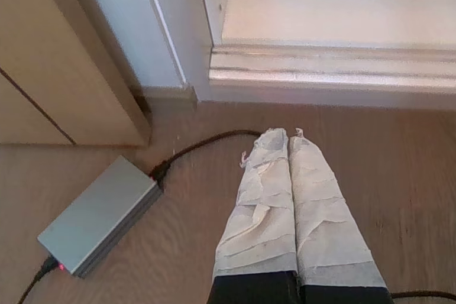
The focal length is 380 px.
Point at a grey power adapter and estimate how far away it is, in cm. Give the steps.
Location: (88, 228)
Edge pixels: (57, 260), (144, 173)
Span in pixels = √((144 - 57)² + (260 - 173)²) = 123 px
Physical span ≈ 21.3 cm
Depth = focal length · physical span / span in pixels = 380 · 21.3 / 123 = 65.8 cm
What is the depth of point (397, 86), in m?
0.767
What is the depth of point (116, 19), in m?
0.617
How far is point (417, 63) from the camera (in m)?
0.776
